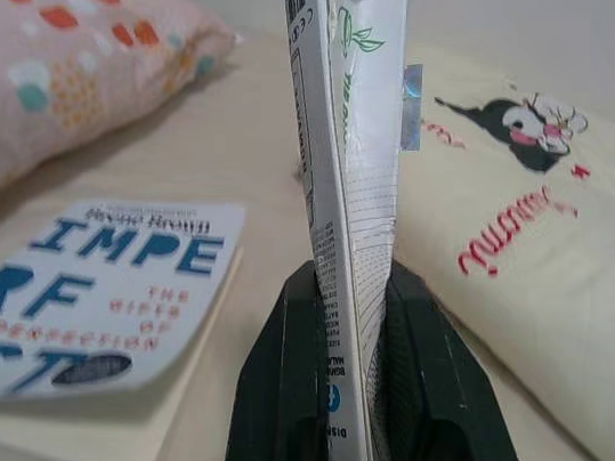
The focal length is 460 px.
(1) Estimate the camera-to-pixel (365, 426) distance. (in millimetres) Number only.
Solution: 76
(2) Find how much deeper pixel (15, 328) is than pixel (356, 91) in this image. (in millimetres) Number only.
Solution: 145
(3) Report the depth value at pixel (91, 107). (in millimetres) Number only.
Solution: 378
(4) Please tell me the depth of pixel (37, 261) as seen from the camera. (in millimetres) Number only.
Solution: 287
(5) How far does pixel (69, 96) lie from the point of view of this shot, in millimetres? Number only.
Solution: 352
